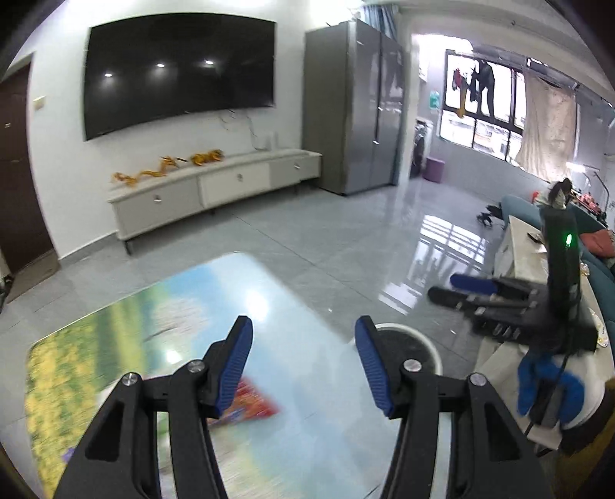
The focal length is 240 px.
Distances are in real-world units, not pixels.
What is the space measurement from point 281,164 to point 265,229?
2.177 ft

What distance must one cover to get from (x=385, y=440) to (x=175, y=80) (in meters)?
1.965

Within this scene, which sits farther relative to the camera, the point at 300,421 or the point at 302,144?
the point at 302,144

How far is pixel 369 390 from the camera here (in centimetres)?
25.6

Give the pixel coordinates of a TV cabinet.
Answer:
(215, 187)

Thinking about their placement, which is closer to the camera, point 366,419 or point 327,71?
point 366,419

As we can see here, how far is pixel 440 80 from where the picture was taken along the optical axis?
8.258 ft

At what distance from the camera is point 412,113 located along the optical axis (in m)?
2.222

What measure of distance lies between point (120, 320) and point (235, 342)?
1.235 feet

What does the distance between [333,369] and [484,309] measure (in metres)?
0.205

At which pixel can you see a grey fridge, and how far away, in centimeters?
(354, 111), 170.6 centimeters

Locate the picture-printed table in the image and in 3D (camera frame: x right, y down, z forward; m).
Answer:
[127, 330], at (-0.294, 0.120, 0.300)

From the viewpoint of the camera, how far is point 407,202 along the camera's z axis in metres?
2.221

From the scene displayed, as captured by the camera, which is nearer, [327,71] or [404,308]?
[404,308]

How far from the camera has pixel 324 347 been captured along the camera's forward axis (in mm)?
312

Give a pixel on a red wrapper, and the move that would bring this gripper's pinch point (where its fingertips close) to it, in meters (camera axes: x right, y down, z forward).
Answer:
(254, 407), offset (-0.054, 0.127, 0.087)

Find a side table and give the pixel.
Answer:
(527, 245)

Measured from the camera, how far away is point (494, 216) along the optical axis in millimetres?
2204

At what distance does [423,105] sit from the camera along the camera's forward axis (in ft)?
9.149

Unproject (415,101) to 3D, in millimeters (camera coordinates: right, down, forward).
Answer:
(1344, -1907, 2142)

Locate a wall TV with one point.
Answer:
(177, 72)

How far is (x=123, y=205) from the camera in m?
1.104

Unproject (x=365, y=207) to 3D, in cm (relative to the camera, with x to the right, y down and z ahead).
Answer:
(54.4, -45.4, 200.9)
